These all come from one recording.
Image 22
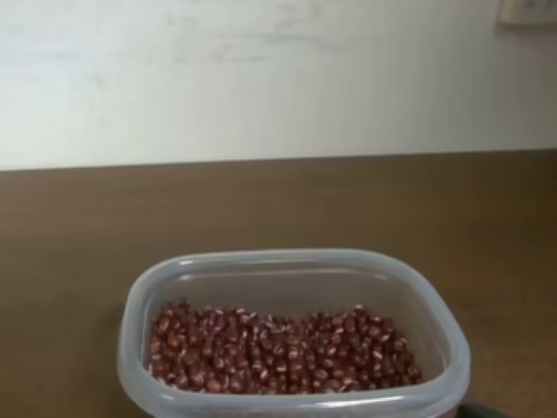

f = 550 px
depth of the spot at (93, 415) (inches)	12
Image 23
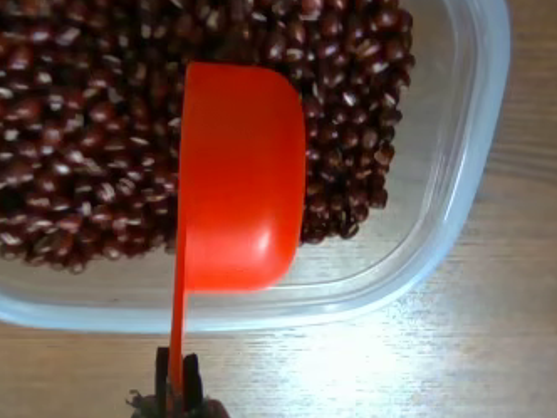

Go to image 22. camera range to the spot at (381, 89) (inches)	25
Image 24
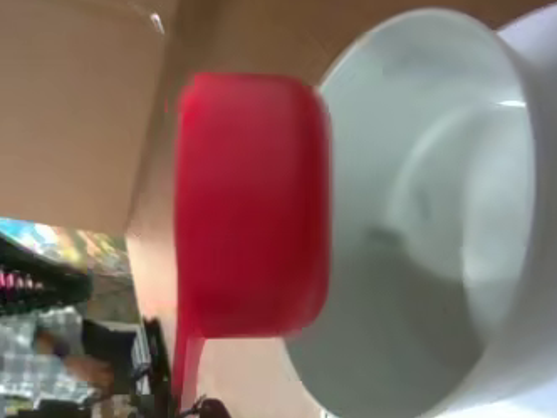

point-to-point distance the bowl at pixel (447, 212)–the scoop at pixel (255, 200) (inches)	5
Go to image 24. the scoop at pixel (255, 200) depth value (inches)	3
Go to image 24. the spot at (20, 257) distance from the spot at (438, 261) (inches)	7
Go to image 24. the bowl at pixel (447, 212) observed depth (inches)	8
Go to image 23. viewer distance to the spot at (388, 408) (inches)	12
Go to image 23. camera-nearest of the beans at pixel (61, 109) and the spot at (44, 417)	beans at pixel (61, 109)
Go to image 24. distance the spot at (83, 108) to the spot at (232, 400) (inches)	26
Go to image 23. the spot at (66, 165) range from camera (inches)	6
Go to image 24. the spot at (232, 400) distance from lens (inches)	18
